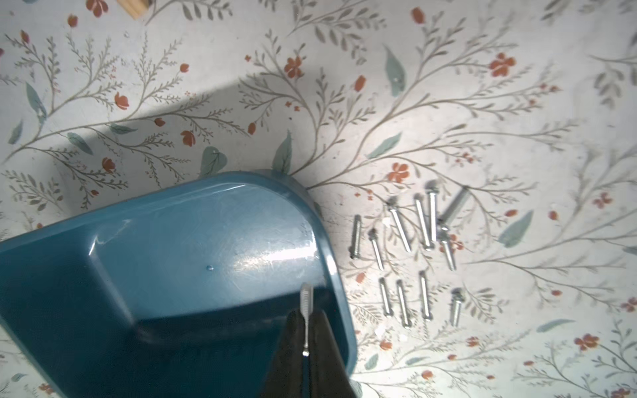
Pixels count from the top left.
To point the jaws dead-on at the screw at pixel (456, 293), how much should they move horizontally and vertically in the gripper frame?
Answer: Right by 13.0 cm, down by 7.5 cm.
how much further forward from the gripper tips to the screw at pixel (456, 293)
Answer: 8.1 cm.
